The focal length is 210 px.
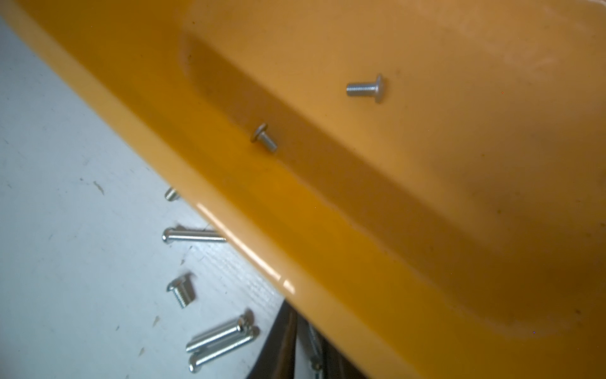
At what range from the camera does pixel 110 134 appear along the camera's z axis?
0.403 ft

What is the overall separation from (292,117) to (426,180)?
0.224 ft

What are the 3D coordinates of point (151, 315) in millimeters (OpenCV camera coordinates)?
(-78, 61, 109)

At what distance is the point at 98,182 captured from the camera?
0.397ft

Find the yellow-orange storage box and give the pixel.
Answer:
(229, 196)

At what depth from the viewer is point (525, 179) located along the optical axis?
3.54 inches

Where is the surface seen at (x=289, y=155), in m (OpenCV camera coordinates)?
(-0.007, -0.015, 0.104)

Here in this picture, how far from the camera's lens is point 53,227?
12.2cm

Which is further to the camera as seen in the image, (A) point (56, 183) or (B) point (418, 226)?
(A) point (56, 183)

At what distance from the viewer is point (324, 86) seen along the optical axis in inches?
4.15

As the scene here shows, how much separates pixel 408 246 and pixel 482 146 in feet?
0.171

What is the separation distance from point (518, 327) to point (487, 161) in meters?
0.063

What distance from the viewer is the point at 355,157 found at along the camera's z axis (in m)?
0.100

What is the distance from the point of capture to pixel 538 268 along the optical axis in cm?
8.6

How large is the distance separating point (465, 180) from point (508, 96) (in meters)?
0.040

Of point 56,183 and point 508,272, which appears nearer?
point 508,272

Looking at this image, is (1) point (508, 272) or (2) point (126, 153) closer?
(1) point (508, 272)

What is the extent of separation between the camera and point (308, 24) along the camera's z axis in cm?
11.0
